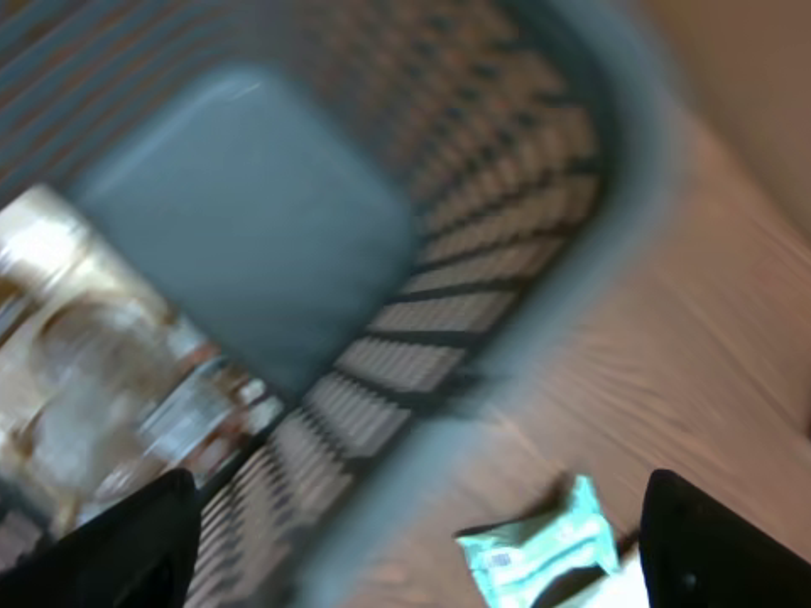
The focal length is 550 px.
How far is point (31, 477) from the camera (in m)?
0.364
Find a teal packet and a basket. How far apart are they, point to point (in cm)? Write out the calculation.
Teal packet: at (524, 551), depth: about 45.3 cm
Basket: at (367, 168), depth: about 45.4 cm
Gap across the image: about 34.3 cm
Depth gap = 45.4 - 45.3 = 0.1 cm
Straight-line distance = sqrt(gap across the image^2 + depth gap^2) = sqrt(34.3^2 + 0.1^2) = 34.3 cm
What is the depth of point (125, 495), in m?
0.375
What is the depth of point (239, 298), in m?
0.434
